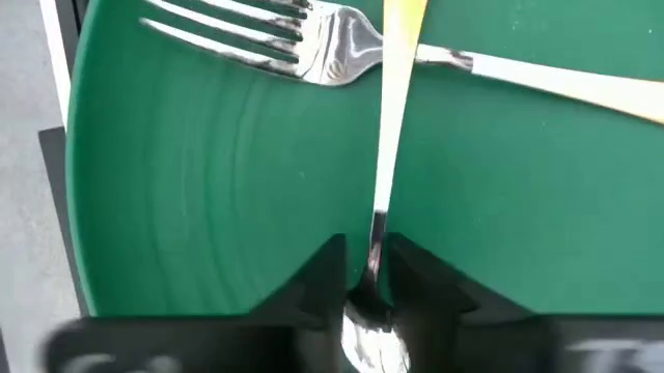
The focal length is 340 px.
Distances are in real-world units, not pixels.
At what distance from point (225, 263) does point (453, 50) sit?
0.097 meters

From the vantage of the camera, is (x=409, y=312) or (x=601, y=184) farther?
(x=601, y=184)

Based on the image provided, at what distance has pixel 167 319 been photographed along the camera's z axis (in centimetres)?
3.6

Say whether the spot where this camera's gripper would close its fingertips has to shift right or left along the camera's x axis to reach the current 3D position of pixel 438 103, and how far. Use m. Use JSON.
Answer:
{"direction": "right", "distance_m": 0.020}

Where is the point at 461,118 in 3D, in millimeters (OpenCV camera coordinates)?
(38, -21, 101)

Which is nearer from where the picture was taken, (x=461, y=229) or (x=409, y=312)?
(x=409, y=312)

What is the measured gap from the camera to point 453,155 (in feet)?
0.336

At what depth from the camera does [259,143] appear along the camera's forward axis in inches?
4.13

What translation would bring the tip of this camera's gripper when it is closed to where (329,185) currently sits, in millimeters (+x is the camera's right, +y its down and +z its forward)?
(-12, -20, -4)

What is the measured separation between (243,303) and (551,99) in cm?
11.7

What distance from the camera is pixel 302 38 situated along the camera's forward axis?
9.9cm

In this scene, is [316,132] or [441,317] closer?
[441,317]

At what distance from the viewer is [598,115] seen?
100mm

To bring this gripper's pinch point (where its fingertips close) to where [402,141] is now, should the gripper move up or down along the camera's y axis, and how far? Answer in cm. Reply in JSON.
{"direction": "up", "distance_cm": 3.4}

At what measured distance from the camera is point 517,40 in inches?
3.89

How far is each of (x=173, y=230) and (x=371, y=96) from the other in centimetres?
7.5

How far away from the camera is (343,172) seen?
4.13 inches

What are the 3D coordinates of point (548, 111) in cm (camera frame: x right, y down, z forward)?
(6.4, -2.4, 10.0)

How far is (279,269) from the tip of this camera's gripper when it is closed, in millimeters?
30

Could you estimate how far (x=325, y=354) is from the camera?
5.2 centimetres

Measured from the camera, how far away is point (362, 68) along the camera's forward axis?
0.097 meters

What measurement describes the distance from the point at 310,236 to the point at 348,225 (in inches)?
0.51

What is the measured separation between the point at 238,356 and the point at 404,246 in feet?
0.214

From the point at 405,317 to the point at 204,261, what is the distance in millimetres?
65

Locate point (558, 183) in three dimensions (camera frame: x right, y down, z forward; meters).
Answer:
(0.070, -0.002, 0.104)
